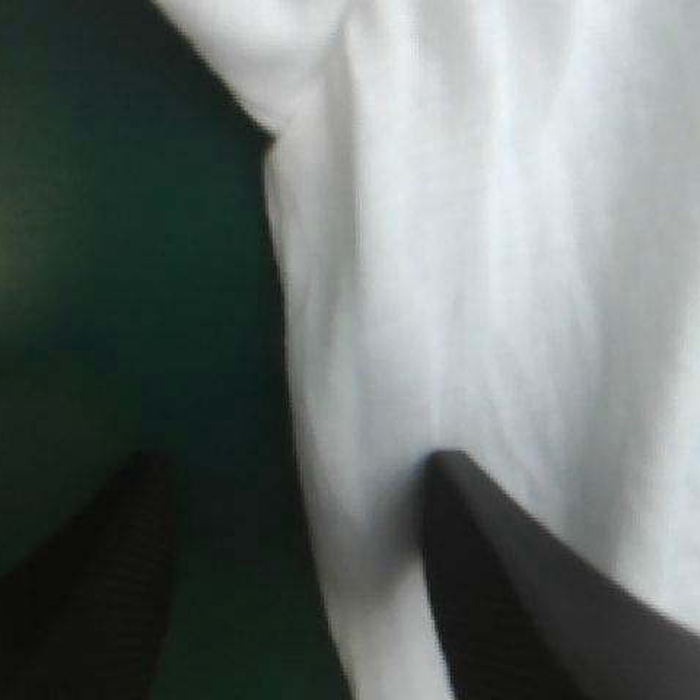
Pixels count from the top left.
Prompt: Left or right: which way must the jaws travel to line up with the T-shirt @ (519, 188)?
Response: The T-shirt @ (519, 188) lies to the gripper's right.

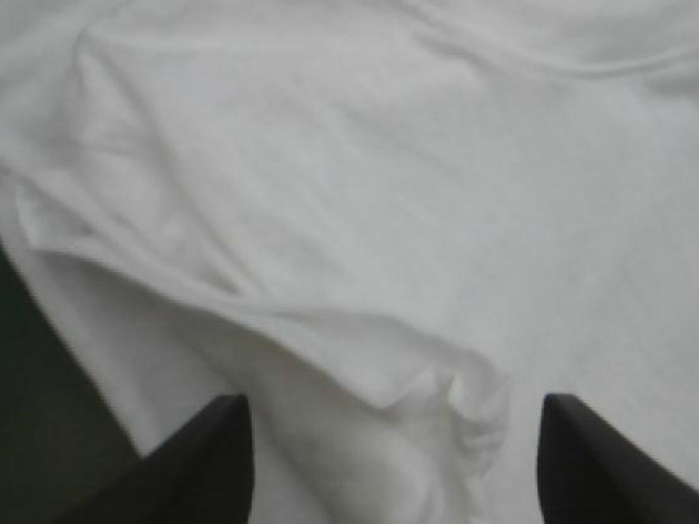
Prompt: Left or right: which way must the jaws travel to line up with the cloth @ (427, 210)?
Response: The cloth @ (427, 210) lies to the gripper's right.

